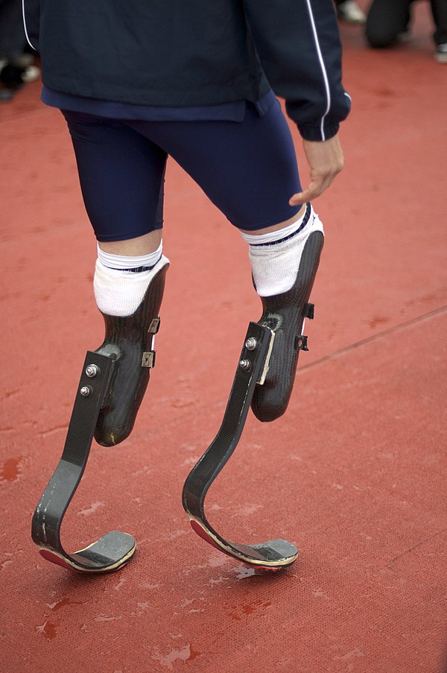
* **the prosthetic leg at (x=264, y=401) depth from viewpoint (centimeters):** 180
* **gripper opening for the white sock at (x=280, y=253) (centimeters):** 10
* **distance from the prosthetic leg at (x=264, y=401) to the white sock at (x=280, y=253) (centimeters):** 23
